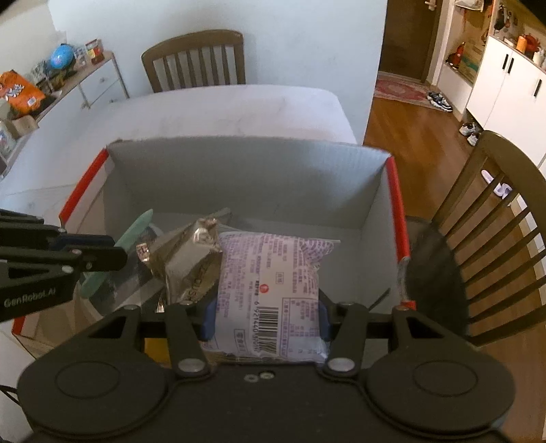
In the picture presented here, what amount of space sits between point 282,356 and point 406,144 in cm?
186.0

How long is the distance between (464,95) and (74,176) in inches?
107.78

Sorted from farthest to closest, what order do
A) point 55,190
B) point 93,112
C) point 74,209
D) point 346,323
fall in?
point 93,112 → point 55,190 → point 74,209 → point 346,323

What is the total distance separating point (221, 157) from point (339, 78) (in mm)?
1092

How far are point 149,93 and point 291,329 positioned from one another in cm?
141.1

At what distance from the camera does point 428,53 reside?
1.805 m

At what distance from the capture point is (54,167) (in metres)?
0.399

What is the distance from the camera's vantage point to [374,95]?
188.5cm

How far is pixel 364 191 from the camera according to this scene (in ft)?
0.722

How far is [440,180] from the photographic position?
1.345m

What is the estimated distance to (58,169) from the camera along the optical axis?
0.393 m

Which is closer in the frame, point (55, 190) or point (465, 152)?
point (55, 190)

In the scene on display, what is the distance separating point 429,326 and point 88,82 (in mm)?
1327

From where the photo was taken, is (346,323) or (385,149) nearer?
(346,323)

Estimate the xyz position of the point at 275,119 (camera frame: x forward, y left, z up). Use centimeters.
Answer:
(39.9, -1.4, 19.1)

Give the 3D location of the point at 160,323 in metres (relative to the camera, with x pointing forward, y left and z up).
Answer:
(0.082, 0.039, -0.033)

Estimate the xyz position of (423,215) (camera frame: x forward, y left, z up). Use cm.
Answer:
(120.9, -85.8, 9.4)

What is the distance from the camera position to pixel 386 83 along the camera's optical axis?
2.023 m

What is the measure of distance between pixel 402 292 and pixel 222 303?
10.2 centimetres

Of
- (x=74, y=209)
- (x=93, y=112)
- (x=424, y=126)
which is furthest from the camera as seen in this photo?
(x=424, y=126)

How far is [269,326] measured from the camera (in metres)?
0.111

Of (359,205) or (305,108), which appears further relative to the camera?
(305,108)

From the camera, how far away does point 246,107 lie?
0.426m
